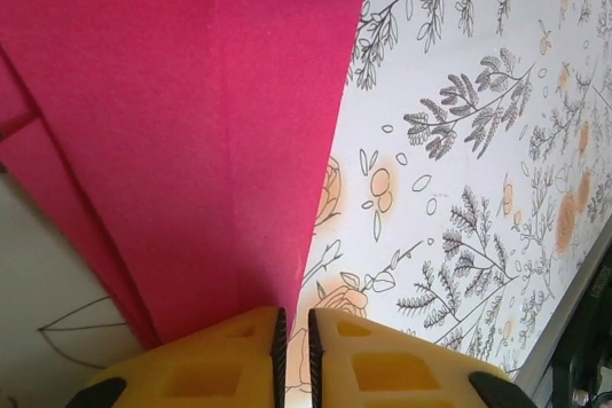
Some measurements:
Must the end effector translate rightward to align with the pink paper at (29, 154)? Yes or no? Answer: no
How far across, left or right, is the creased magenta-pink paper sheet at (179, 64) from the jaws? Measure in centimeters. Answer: Something like 2.0 centimeters left.
